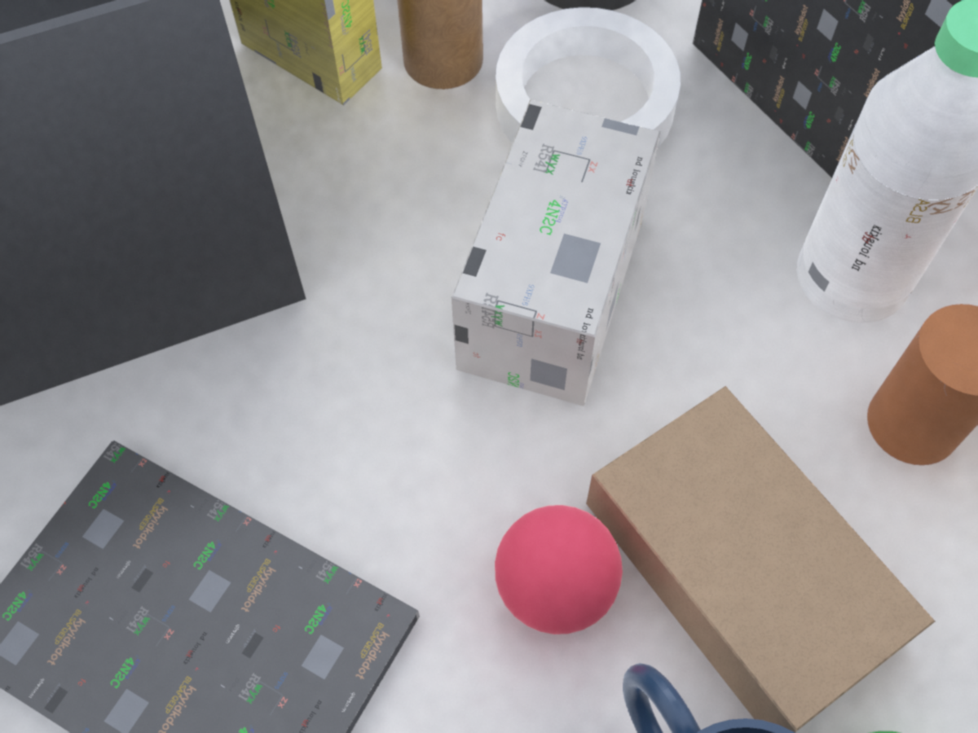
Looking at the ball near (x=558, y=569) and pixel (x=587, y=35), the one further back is pixel (x=587, y=35).
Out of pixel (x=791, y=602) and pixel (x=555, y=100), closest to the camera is pixel (x=791, y=602).
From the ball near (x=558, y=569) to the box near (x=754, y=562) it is 8.9 cm.
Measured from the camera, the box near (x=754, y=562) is 48.5 cm away.
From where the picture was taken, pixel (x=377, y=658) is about 49.4 cm away.
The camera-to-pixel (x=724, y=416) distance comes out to 51.8 cm.
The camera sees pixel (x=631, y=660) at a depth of 50.4 cm.
